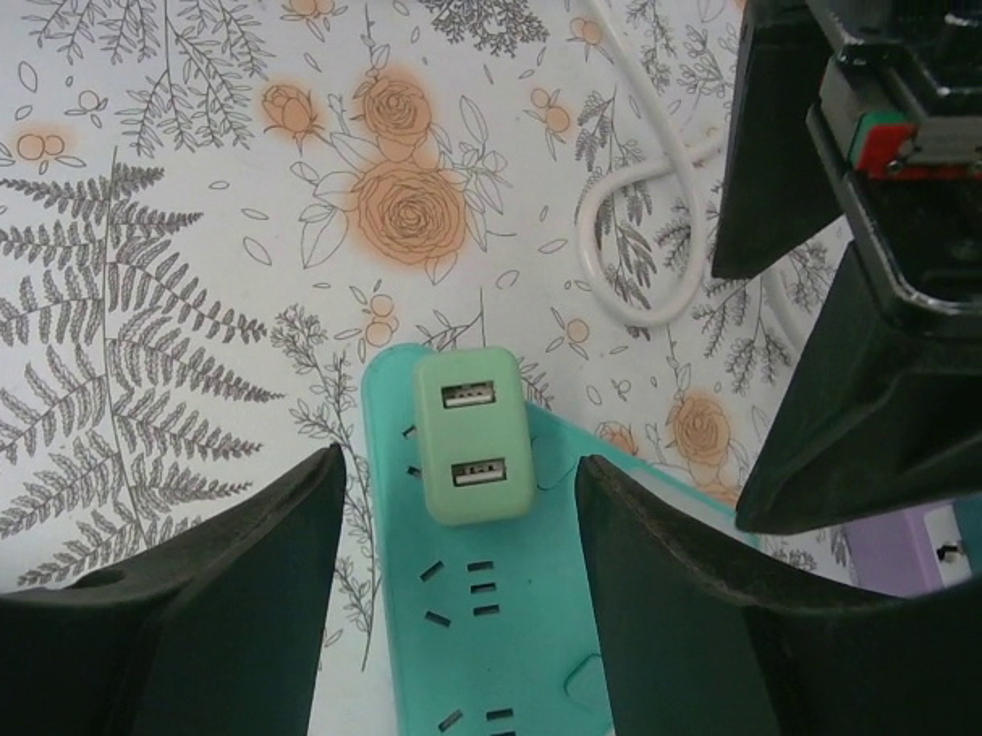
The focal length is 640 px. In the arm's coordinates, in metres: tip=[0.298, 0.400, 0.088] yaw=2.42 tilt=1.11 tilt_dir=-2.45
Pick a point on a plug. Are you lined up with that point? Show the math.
Plug: pixel (473, 439)
Where the gripper would land if lowered straight down: (460, 467)
Offset right in the picture: about 0.002 m
Offset up in the picture: about 0.006 m
Picture right, in the arm's axes = (cos(yaw), sin(yaw)) = (cos(2.42), sin(2.42)) = (-0.751, 0.661)
Picture up, in the arm's axes = (-sin(yaw), cos(yaw)) = (-0.661, -0.751)
Move = offset right * picture right + offset up * picture up = 0.002 * (-0.751, 0.661) + 0.006 * (-0.661, -0.751) = (-0.005, -0.003) m
New position = tip + move = (0.298, 0.400) + (-0.005, -0.003) = (0.293, 0.397) m
Distance to move = sqrt((-0.005)^2 + (-0.003)^2) = 0.006 m
Lined up (within 0.02 m)? 0.006 < 0.02, so yes
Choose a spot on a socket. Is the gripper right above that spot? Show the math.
Socket: pixel (481, 664)
Where the gripper would land if lowered straight down: (460, 467)
Offset right in the picture: about 0.018 m
Offset up in the picture: about -0.052 m
Picture right, in the arm's axes = (cos(yaw), sin(yaw)) = (cos(2.42), sin(2.42)) = (-0.751, 0.661)
Picture up, in the arm's axes = (-sin(yaw), cos(yaw)) = (-0.661, -0.751)
Move = offset right * picture right + offset up * picture up = 0.018 * (-0.751, 0.661) + (-0.052) * (-0.661, -0.751) = (0.021, 0.051) m
New position = tip + move = (0.298, 0.400) + (0.021, 0.051) = (0.319, 0.451) m
Distance to move = sqrt(0.021^2 + 0.051^2) = 0.055 m
Lined up (within 0.02 m)? 0.055 >= 0.02, so no
